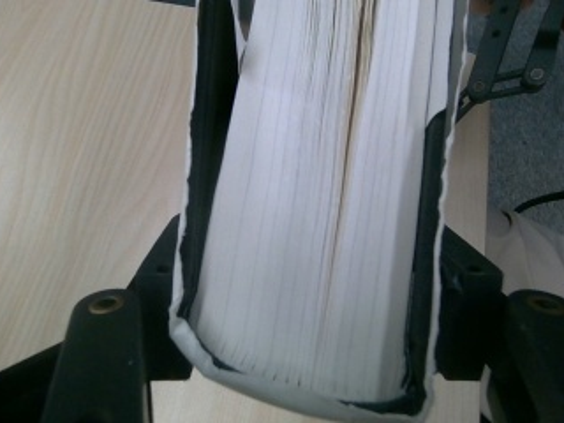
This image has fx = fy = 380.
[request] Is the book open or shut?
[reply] The book is shut.
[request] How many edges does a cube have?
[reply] A cube has 12 edges.
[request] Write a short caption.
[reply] A thick book with white pages held between the black jaws of a gripper.
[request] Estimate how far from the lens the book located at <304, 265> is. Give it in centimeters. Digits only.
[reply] 7.3
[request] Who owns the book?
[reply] Can't tell from the photo.
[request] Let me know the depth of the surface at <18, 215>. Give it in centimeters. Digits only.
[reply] 28.0
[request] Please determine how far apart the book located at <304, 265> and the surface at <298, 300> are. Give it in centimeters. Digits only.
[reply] 0.7
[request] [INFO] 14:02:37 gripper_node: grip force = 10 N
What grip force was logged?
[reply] 10 N
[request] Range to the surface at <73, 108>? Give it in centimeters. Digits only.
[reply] 31.4
